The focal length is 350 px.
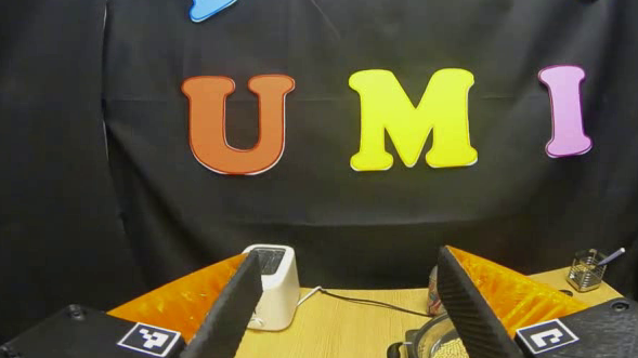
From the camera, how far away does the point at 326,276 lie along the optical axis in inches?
37.56

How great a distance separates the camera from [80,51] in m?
0.755

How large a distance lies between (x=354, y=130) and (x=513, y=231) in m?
0.573

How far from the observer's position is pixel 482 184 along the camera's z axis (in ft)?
2.859

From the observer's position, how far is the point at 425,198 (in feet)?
2.944

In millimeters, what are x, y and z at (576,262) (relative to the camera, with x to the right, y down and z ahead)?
(592, 268, 646)

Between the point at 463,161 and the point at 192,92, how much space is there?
2.515ft

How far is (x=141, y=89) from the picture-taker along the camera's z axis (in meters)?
0.882

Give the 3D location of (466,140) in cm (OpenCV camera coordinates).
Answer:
(39.6, -10.8, 86.9)

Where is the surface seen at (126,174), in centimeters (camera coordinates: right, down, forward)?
(-56.3, 1.4, 91.0)

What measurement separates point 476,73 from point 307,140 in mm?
516

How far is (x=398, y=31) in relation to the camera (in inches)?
33.06

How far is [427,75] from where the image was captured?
2.825 ft

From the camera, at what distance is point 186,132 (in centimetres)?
90.5

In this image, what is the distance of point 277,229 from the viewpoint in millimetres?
941

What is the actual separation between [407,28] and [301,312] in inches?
34.52

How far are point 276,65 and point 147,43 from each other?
40.9 cm

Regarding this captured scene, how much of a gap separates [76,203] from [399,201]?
2.861ft
